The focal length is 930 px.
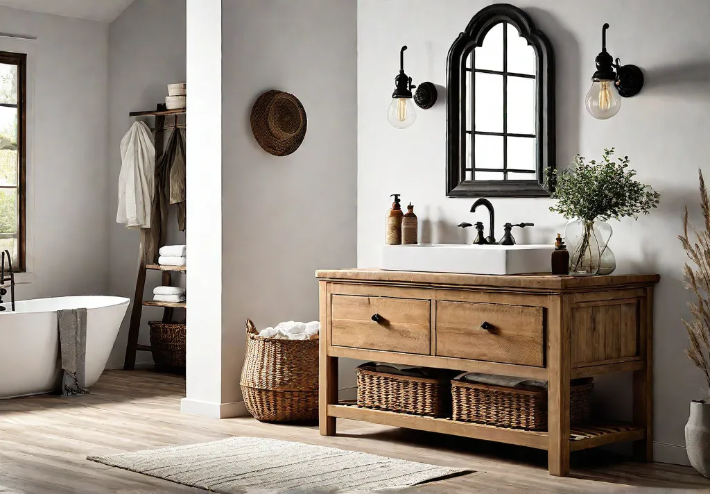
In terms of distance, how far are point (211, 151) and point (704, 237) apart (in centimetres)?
233

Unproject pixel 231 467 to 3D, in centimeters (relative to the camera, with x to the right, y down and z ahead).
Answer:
(-46, 81, 342)

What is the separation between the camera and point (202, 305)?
15.2ft

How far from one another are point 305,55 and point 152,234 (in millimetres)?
2005

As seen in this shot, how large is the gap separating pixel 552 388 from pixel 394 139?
1692 millimetres

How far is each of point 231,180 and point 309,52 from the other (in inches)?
33.7

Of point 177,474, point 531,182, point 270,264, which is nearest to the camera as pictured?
point 177,474

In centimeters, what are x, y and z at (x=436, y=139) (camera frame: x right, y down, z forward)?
(38, -51, 437)

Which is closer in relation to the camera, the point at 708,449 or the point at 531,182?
the point at 708,449

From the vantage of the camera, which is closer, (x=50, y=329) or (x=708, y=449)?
(x=708, y=449)

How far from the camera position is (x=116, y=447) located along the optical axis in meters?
3.84

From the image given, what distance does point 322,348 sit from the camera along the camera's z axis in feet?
13.5

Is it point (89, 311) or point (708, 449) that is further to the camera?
point (89, 311)

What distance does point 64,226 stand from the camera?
633cm

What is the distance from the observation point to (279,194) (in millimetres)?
4777

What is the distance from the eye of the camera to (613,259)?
357 cm

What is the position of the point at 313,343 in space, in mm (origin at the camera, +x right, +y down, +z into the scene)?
(-200, 462, 4434)

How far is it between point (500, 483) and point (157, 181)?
3.77 meters

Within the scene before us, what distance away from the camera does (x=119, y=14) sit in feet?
21.3

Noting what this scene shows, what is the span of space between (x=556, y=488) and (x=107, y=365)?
395 cm

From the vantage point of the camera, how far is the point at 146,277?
6.45m

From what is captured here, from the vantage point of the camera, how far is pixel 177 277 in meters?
6.38

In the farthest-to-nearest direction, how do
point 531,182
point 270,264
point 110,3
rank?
point 110,3
point 270,264
point 531,182
